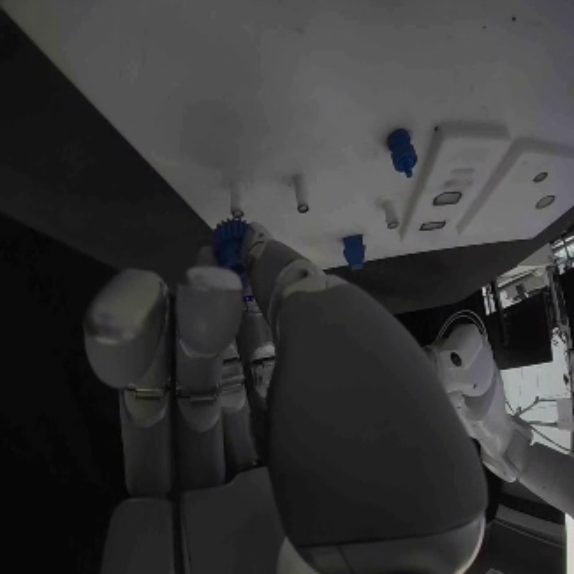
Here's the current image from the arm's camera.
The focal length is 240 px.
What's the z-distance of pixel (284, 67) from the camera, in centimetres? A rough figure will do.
Approximately 9 centimetres.
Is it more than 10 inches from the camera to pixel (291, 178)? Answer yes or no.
No.
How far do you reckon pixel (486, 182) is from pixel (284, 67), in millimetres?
Approximately 165 millimetres.
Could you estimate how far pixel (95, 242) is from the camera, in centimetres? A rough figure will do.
Approximately 17 centimetres.
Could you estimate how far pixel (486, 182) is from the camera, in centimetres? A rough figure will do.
Approximately 14 centimetres.
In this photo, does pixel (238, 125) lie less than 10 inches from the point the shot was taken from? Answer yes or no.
Yes.
